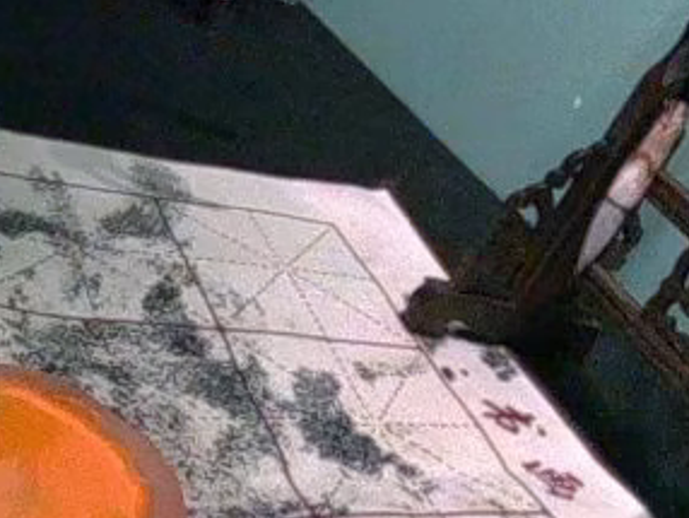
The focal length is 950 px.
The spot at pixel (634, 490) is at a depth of 39 cm.
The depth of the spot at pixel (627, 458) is 41 cm.
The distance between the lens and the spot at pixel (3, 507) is 23 cm.
